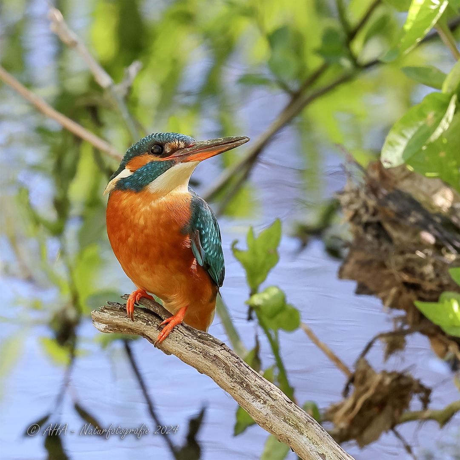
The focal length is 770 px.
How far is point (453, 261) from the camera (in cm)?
46.0
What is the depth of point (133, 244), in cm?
35.7
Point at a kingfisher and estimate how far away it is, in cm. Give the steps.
Pixel: (168, 226)
Edges: (157, 132), (177, 322)
Span in the image = √((177 − 157)² + (322 − 132)²) = 191 px
Actual span ≈ 8.9 cm
Distance from the camera = focal length × actual span / span in the image = 770 × 8.9 / 191 = 35.9 cm
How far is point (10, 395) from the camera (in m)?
0.530
